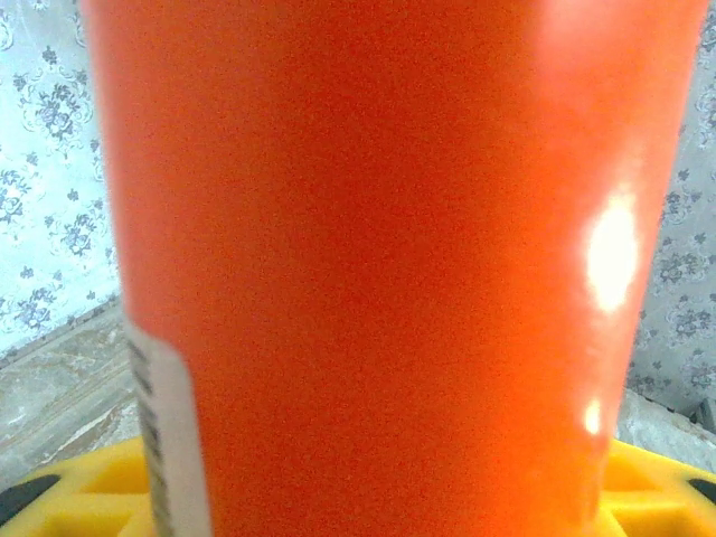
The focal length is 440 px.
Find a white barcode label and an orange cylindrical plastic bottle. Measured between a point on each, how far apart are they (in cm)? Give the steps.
White barcode label: pixel (165, 394), depth ≈ 4.9 cm
Orange cylindrical plastic bottle: pixel (386, 207), depth ≈ 4.2 cm
Difference across the image ≈ 3.1 cm
Depth difference = 4.9 - 4.2 = 0.7 cm
Straight-line distance = √(difference across the image² + depth difference²) = √(3.1² + 0.7²) = 3.2 cm
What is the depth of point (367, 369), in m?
0.045
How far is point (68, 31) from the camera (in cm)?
36.9
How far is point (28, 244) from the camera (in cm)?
41.3
